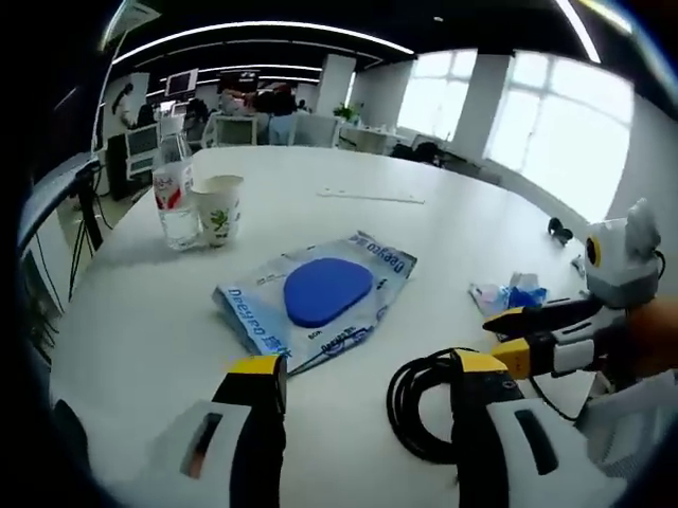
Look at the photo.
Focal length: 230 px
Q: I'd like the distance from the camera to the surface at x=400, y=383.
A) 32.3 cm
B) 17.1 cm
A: B)
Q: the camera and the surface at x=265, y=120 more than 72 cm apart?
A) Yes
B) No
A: A)
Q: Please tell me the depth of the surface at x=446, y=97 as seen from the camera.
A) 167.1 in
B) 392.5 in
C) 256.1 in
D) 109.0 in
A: D)
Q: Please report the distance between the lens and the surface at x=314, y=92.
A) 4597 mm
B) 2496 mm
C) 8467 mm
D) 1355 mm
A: A)
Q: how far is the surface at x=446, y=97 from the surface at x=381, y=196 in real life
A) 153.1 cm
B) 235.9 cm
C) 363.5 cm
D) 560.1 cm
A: C)
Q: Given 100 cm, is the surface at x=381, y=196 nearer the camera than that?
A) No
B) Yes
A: B)
